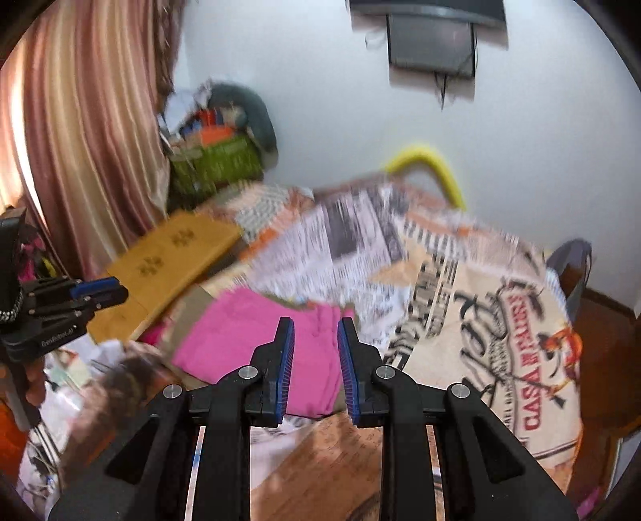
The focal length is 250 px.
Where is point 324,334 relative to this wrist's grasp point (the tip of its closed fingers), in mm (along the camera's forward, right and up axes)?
(191, 14, -54)

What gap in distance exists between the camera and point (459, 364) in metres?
0.264

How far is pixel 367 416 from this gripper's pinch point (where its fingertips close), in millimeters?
68

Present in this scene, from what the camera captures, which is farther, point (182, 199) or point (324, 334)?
point (182, 199)

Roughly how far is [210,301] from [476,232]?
55.7cm

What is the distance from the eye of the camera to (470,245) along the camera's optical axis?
43.6 centimetres

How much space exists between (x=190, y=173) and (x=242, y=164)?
12.84 inches

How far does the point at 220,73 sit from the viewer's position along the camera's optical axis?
1.230 metres

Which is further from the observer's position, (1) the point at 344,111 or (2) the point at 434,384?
(1) the point at 344,111

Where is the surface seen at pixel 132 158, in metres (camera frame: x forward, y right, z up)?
(1.115, -1.107, 0.659)

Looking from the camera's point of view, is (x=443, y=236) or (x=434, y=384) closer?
(x=434, y=384)

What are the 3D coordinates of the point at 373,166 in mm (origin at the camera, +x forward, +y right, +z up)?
(1236, 327, 534)

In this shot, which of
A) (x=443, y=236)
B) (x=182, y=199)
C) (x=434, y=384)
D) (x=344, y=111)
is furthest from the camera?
(x=182, y=199)

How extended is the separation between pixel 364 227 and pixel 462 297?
0.236 metres

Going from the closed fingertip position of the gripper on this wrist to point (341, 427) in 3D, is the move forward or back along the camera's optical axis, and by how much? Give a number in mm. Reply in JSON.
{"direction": "forward", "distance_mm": 82}

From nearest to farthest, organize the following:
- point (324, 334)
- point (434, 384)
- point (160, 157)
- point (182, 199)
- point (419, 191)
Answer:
point (434, 384) → point (324, 334) → point (419, 191) → point (160, 157) → point (182, 199)

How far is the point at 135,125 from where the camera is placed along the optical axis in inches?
41.04

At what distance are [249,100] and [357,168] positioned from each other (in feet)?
2.425

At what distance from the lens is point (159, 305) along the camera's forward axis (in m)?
0.476

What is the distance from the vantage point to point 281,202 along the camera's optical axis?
0.850 m

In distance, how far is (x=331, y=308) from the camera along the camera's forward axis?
350 mm

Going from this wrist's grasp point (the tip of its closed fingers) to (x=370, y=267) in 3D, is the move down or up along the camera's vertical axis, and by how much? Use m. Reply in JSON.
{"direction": "up", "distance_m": 0.033}

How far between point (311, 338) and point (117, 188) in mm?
1512

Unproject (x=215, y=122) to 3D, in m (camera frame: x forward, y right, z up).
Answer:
(1.200, -0.576, 0.847)

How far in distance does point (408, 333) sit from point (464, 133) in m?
1.085

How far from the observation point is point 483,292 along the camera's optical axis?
0.371 m

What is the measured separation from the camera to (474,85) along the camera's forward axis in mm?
707
